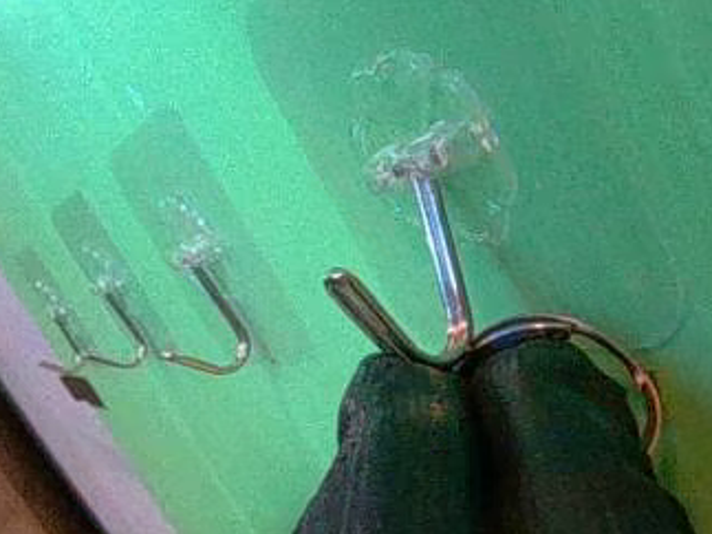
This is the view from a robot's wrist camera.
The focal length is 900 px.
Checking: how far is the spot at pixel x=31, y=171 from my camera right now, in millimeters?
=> 270mm
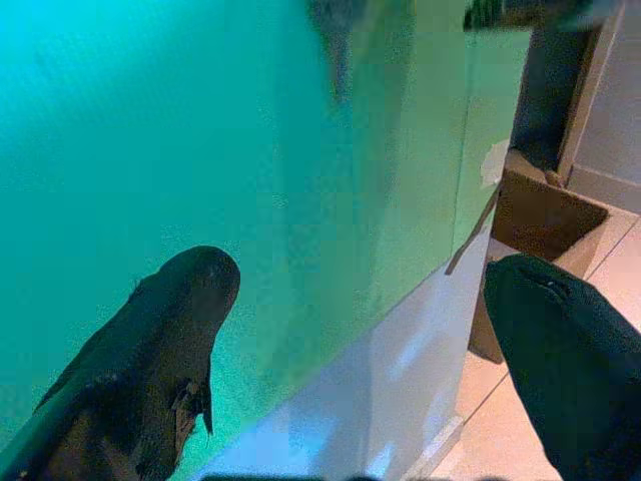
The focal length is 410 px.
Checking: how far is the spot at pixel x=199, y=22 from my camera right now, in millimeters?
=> 148mm
